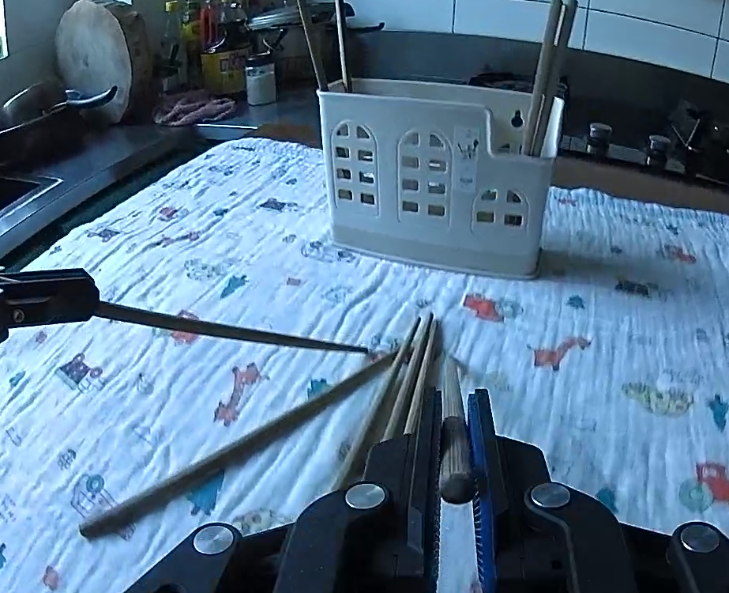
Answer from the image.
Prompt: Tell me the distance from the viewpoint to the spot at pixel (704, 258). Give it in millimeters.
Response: roughly 407 mm

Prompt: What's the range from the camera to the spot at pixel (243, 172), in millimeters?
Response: roughly 616 mm

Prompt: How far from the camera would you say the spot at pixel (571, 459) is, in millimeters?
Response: roughly 244 mm

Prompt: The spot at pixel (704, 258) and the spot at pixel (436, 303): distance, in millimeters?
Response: roughly 294 mm

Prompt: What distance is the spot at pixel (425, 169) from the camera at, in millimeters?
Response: roughly 367 mm

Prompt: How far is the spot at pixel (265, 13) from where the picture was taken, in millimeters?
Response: roughly 1040 mm

